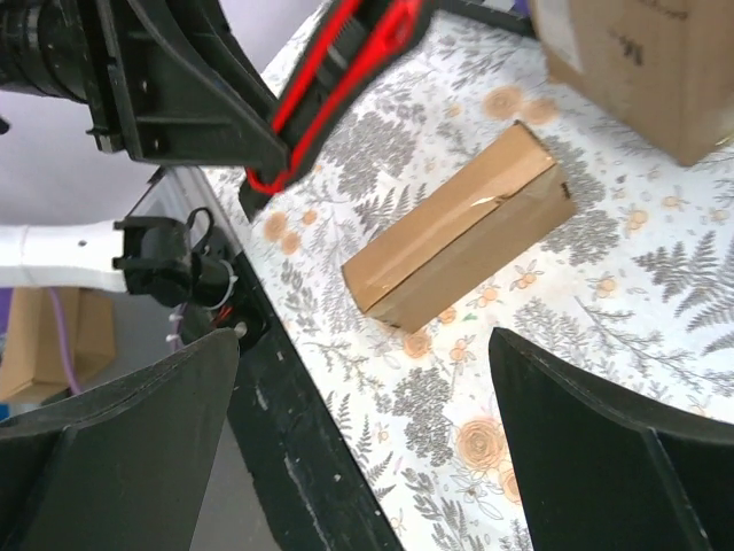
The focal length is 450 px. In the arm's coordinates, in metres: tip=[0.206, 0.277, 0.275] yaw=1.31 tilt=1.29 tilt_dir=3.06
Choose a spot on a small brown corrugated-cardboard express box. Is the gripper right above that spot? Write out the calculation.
Small brown corrugated-cardboard express box: pixel (508, 198)
Spot straight below the gripper: (539, 405)
Error right in the image ≈ 0.019 m (measured in the arm's xy plane; from this camera angle, the point appears left of the landing spot)
Error up in the image ≈ 0.131 m
Image right, in the arm's axes = (cos(yaw), sin(yaw)) = (cos(1.31), sin(1.31)) = (0.258, 0.966)
Image up, in the arm's axes = (-sin(yaw), cos(yaw)) = (-0.966, 0.258)
Move = error right × image right + error up × image up = 0.019 × (0.258, 0.966) + 0.131 × (-0.966, 0.258) = (-0.122, 0.052) m
Target = tip + move = (0.206, 0.277) + (-0.122, 0.052) = (0.084, 0.329) m
Length of the move = √((-0.122)² + 0.052²) = 0.133 m
Lined up (within 0.02 m)? 0.133 ≥ 0.02, so no
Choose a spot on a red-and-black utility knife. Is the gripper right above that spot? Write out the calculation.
Red-and-black utility knife: pixel (360, 37)
Spot straight below the gripper: (539, 405)
Error right in the image ≈ 0.001 m
Error up in the image ≈ 0.131 m
Image right, in the arm's axes = (cos(yaw), sin(yaw)) = (cos(1.31), sin(1.31)) = (0.258, 0.966)
Image up, in the arm's axes = (-sin(yaw), cos(yaw)) = (-0.966, 0.258)
Move = error right × image right + error up × image up = 0.001 × (0.258, 0.966) + 0.131 × (-0.966, 0.258) = (-0.126, 0.035) m
Target = tip + move = (0.206, 0.277) + (-0.126, 0.035) = (0.080, 0.312) m
Length of the move = √((-0.126)² + 0.035²) = 0.131 m
Lined up (within 0.02 m)? 0.131 ≥ 0.02, so no
